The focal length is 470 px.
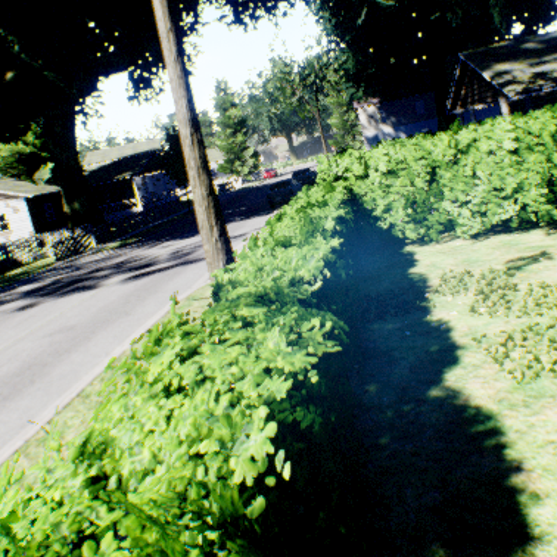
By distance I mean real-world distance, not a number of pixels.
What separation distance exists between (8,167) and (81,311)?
3885 cm

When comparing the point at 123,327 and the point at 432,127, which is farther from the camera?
the point at 432,127

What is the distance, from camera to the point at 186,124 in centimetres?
1336

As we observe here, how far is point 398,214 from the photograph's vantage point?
1264 cm

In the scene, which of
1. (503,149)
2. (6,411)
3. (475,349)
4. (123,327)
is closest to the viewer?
(475,349)

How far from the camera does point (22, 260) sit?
35.0m

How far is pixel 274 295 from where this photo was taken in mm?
4130

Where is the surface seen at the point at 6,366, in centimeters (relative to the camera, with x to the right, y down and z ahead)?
(-617, 188, 1179)

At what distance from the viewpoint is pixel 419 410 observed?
594cm

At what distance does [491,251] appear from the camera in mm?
11069

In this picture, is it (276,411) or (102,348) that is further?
(102,348)

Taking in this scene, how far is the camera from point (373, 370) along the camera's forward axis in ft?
23.4

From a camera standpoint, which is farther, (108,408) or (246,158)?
(246,158)

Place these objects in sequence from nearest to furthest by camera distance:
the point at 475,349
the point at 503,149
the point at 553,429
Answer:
the point at 553,429
the point at 475,349
the point at 503,149

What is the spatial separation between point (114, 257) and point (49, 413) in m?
17.5

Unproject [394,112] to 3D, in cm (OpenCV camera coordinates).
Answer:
(1467, -2100, 5619)

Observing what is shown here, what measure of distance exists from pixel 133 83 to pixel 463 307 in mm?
41446

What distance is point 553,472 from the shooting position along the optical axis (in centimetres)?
450

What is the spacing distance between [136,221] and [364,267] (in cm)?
2865

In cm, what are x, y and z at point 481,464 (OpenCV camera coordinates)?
(200, 179, 484)

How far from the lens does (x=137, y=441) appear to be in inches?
93.3

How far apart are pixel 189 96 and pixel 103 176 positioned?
4197 cm

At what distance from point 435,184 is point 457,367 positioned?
22.9 feet
